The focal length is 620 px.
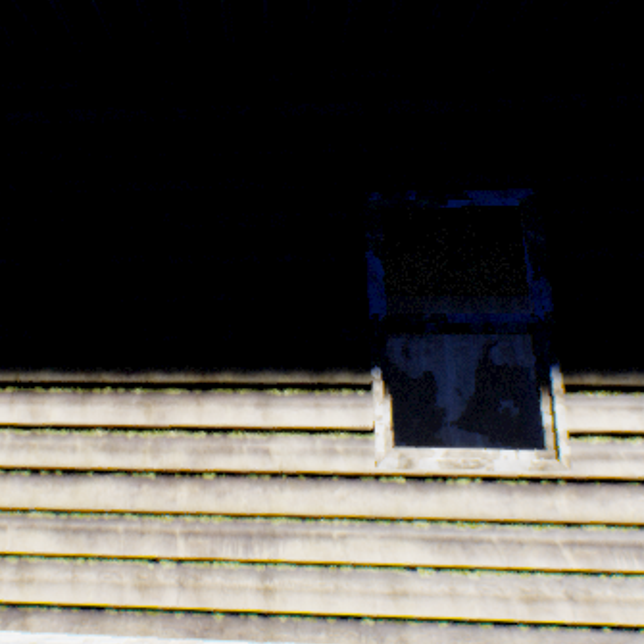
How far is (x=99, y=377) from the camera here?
3.56 meters

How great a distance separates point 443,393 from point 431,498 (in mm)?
10360

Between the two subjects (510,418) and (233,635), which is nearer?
(233,635)

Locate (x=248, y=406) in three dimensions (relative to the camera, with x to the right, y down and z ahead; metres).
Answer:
(-0.45, 0.47, 3.62)

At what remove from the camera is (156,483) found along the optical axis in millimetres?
3543

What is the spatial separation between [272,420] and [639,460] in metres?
1.98

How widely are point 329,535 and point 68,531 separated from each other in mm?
1466

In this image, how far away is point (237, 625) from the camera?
3.52 m

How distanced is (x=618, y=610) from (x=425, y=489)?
1.09 meters

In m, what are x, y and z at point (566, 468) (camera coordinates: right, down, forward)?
(1.27, 0.75, 3.73)

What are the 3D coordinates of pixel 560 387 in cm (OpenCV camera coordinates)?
(128, 33, 377)

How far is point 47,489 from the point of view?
3486 millimetres

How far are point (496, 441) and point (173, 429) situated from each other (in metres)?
11.3

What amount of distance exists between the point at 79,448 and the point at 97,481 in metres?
0.21

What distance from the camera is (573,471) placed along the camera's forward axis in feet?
12.3

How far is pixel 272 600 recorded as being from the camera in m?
3.55

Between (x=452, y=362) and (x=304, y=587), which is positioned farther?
(x=452, y=362)

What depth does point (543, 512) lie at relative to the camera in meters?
3.71

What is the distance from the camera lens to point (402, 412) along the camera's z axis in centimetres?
1375

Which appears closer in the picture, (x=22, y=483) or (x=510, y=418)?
(x=22, y=483)

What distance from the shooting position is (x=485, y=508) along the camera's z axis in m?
3.69
